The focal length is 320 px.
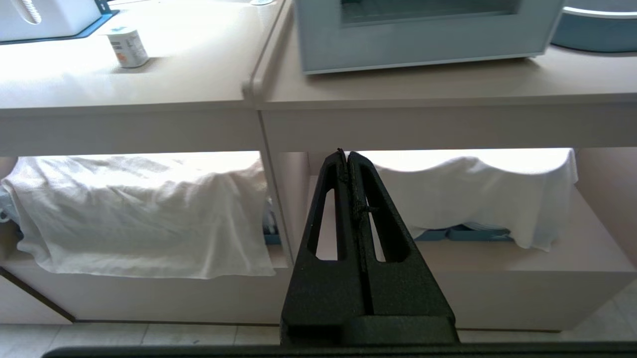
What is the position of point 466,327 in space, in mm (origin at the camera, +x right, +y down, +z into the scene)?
(487, 491, 1063)

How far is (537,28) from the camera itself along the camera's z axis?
47.0 cm

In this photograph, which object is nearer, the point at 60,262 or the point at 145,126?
the point at 145,126

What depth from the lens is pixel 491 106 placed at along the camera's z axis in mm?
462

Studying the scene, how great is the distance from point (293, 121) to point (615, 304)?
4.397 feet

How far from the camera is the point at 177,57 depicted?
23.70 inches

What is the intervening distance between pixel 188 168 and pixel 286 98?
0.463m

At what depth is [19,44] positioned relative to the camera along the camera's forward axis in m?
0.712

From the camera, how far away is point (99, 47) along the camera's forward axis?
0.672m

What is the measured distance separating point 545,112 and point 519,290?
0.608 m

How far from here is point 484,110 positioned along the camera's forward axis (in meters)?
0.468

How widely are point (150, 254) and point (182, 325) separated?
41.3cm

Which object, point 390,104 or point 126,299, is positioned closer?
point 390,104

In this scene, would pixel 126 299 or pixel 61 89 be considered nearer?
pixel 61 89

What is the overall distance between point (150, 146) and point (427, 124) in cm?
45.6

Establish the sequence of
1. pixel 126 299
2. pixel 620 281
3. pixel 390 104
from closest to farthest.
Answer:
pixel 390 104, pixel 620 281, pixel 126 299

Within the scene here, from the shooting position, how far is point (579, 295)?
0.876 m

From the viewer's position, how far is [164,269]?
2.814 ft

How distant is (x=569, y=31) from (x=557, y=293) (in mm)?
694

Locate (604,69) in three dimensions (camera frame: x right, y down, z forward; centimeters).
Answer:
(43.4, -16.7, 48.8)

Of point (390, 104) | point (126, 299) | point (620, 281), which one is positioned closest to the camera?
point (390, 104)

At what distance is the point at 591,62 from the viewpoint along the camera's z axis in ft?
1.656

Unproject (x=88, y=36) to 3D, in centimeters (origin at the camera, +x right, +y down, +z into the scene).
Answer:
(-52.3, -32.3, 72.6)
